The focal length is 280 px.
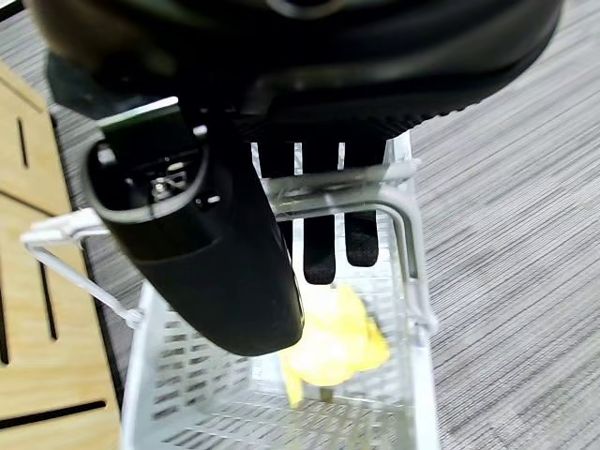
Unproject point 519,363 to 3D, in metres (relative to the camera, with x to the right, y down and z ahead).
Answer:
(0.437, 0.257, 0.559)

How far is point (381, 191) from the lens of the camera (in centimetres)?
11.5

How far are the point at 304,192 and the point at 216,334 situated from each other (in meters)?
0.06

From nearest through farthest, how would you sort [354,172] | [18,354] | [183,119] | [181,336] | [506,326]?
[183,119] → [354,172] → [181,336] → [18,354] → [506,326]

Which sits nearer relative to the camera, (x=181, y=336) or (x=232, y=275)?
(x=232, y=275)

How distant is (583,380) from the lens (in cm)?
53.1

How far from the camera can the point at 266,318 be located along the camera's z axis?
7.9 cm

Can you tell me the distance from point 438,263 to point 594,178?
1.491 feet

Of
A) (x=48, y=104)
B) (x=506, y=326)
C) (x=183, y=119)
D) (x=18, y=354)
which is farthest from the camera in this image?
(x=48, y=104)

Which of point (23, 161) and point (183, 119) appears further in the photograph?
point (23, 161)

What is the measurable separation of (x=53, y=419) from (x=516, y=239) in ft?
3.15

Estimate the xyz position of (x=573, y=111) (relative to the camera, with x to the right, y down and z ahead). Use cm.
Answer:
(75.8, -34.0, 77.4)

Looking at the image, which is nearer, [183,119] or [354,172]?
[183,119]

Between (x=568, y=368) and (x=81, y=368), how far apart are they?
944 mm

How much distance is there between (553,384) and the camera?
1.758ft

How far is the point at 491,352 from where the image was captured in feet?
1.88

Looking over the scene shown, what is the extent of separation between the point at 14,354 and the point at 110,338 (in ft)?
0.82

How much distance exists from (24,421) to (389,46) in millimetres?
619

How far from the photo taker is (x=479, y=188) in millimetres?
722

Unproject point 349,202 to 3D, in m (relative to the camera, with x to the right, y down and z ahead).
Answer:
(0.020, -0.013, 0.114)

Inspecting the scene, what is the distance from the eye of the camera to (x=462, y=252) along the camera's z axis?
66.2 cm

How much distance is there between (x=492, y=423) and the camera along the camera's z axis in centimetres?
52.5

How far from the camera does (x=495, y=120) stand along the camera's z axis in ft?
2.62
